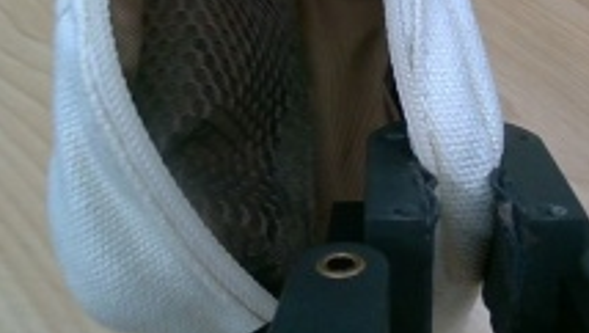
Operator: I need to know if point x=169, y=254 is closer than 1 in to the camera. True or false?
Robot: False
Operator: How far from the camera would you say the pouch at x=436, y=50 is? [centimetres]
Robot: 8.8 cm or so.
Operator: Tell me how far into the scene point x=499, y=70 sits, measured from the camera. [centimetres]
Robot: It's roughly 19.6 cm from the lens.
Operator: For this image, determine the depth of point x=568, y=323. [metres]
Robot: It's roughly 0.073 m from the lens.
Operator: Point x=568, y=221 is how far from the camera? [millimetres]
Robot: 72 mm, roughly.
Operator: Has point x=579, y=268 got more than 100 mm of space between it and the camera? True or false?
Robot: False
